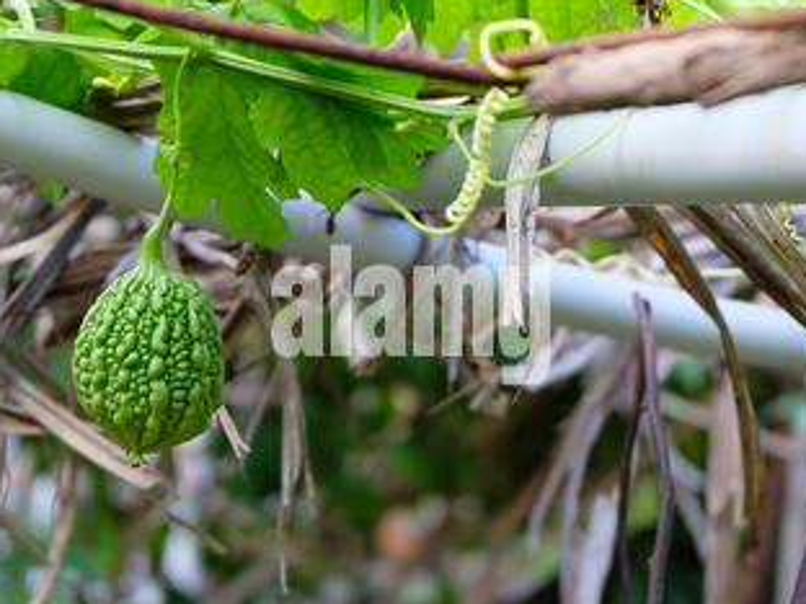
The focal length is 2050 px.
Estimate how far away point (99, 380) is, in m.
0.69
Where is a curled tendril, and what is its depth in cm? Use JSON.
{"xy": [484, 138], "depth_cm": 65.2}
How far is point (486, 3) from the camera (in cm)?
74.1
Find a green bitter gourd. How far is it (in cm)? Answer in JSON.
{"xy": [151, 357], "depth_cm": 68.3}
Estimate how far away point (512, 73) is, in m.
0.62
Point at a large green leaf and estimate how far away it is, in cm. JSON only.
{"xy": [339, 143], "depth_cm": 70.4}
